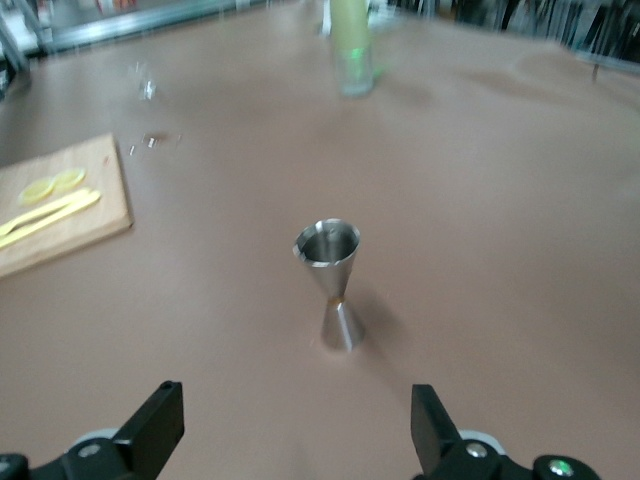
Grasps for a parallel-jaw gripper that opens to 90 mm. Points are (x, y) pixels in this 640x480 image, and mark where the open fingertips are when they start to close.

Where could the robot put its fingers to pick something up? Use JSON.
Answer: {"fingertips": [[287, 276], [377, 259]]}

